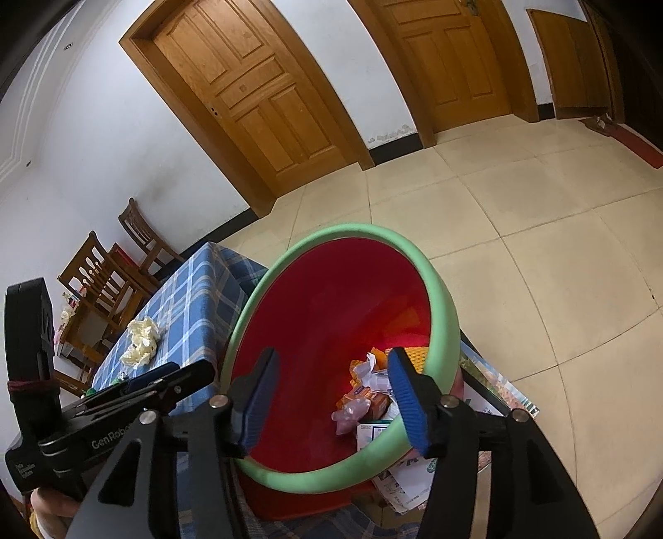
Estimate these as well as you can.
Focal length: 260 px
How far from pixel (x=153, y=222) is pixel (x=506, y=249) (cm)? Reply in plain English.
That's roughly 267.3 centimetres.

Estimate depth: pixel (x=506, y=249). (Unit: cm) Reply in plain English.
It's roughly 72.7 centimetres from the lens.

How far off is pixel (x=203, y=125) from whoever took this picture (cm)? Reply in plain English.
I'd estimate 137.0 centimetres.

